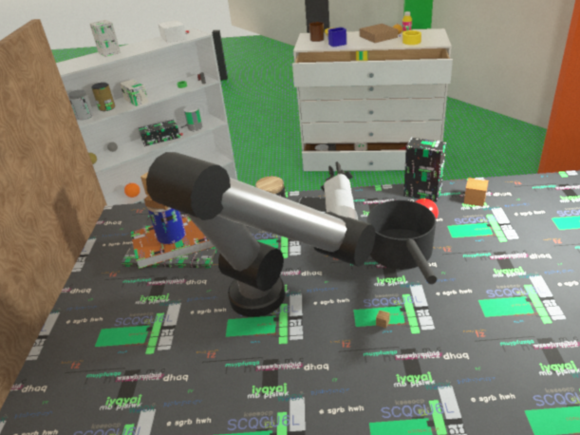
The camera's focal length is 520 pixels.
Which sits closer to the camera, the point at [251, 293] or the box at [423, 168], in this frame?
The point at [251, 293]
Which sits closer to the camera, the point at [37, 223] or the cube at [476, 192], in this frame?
The point at [37, 223]
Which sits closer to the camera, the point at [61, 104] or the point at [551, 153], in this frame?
The point at [61, 104]
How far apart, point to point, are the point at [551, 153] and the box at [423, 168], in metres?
1.52 meters
